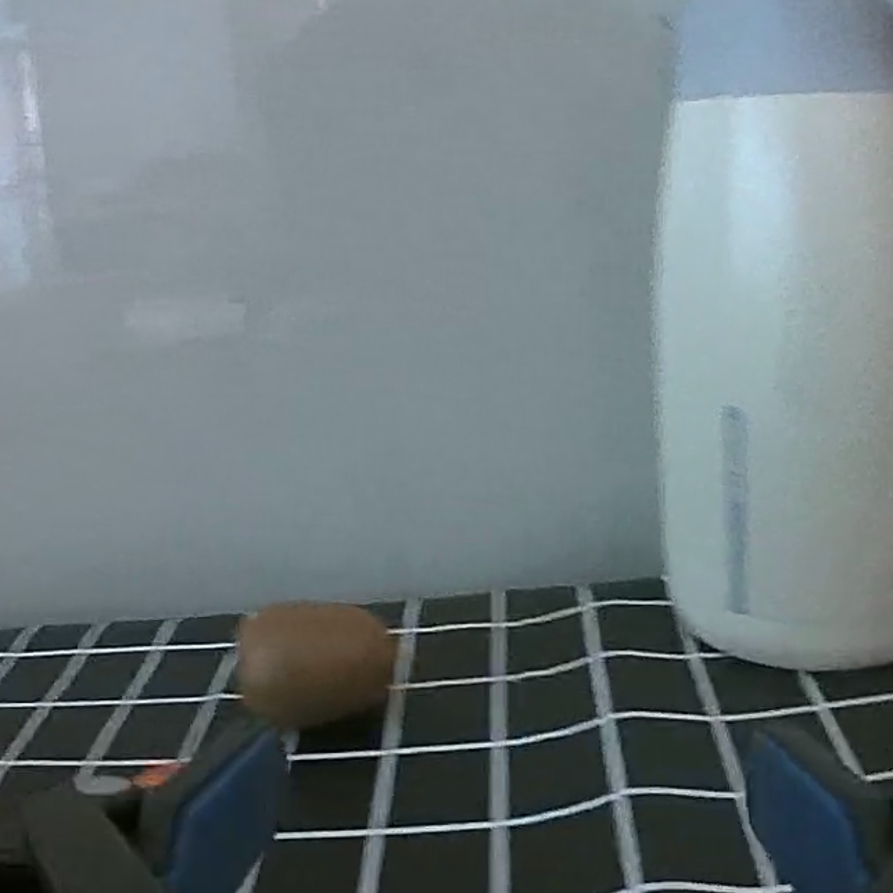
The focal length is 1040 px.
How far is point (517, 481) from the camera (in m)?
0.486
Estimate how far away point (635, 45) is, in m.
0.428
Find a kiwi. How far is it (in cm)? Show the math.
Location: (319, 657)
Opposite edges: (236, 666), (395, 666)
Size in pixels = 395 - 236 = 159 px
Physical size ≈ 5.8 cm
Distance from the camera = focal length * physical size / size in pixels = 1040 * 5.8 / 159 = 37.9 cm
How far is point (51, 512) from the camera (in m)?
0.494
